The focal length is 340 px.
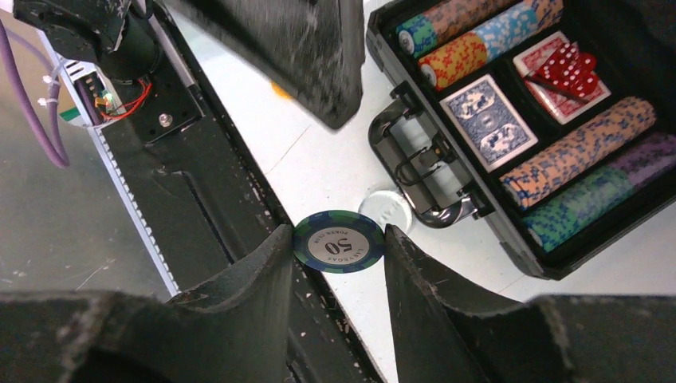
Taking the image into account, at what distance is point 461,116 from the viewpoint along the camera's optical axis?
14.18 inches

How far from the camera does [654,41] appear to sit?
340 mm

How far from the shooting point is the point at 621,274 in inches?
14.08

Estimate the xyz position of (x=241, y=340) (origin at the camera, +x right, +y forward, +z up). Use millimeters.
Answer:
(-18, 60, -26)

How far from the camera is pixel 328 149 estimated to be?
0.382 m

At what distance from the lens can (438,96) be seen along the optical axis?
0.367 meters

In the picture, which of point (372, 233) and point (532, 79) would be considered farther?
point (532, 79)

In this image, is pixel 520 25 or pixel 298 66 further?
pixel 520 25

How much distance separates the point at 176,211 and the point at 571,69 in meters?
0.442

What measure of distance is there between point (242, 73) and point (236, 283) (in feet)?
1.195

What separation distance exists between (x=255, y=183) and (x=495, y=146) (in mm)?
258

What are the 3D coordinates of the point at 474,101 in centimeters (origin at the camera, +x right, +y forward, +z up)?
(14.2, 36.3, 9.7)

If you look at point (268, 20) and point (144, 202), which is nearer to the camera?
point (268, 20)

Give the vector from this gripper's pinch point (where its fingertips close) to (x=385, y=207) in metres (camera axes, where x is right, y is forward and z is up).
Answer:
(0.048, 0.218, 0.001)

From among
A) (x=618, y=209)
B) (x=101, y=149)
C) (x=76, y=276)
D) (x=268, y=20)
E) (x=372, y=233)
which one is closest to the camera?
(x=268, y=20)

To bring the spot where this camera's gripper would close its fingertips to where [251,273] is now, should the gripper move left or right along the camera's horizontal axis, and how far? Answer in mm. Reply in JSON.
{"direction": "left", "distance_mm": 23}

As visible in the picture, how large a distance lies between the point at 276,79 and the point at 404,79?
0.923 feet

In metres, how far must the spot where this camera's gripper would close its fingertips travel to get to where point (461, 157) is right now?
0.218

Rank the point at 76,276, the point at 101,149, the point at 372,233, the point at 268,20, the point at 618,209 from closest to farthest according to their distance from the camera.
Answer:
the point at 268,20
the point at 372,233
the point at 618,209
the point at 76,276
the point at 101,149

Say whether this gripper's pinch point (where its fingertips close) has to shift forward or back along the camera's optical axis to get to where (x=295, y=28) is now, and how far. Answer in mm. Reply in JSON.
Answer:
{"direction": "back", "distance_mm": 60}

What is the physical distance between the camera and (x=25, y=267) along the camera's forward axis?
0.356 m

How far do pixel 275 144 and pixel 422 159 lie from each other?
0.161 metres

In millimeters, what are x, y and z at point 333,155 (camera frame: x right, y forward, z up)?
(-8, 381, 42)

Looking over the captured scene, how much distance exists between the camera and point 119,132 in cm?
38.0

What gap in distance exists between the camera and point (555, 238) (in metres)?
0.319

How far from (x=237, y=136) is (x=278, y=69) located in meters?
0.309

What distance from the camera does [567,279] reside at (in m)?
0.356
